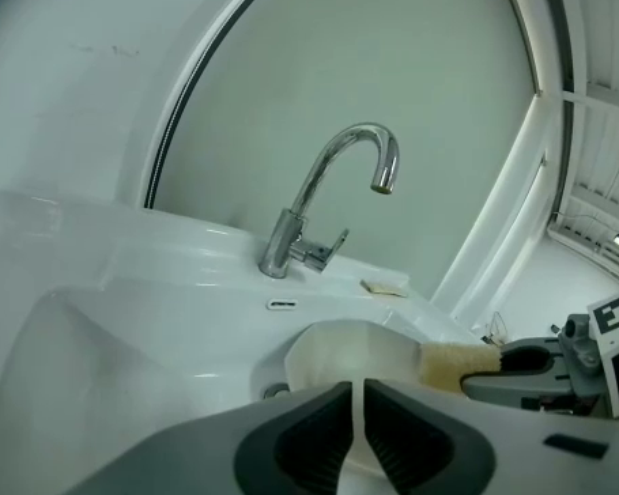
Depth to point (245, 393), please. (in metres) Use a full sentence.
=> In this image, the depth of point (245, 393) is roughly 0.266 metres.
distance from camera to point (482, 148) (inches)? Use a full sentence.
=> From the viewpoint of this photo, point (482, 148) is 33.0 inches away.
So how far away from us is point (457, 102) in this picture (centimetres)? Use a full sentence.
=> In camera coordinates, point (457, 102) has a depth of 63.2 centimetres.
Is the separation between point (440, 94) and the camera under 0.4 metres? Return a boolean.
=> false
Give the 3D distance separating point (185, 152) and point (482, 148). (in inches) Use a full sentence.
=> The 3D distance between point (185, 152) and point (482, 148) comes to 50.8 inches.
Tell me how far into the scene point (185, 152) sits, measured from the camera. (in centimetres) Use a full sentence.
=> Point (185, 152) is at a depth of 39.2 centimetres.
